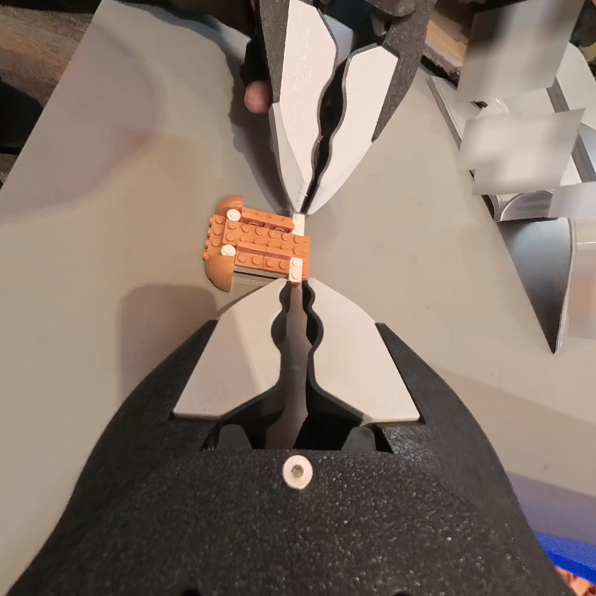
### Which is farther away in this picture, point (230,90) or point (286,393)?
point (230,90)

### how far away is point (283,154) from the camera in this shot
14.0 cm

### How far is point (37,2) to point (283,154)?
38.5 cm

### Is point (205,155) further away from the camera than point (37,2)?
no

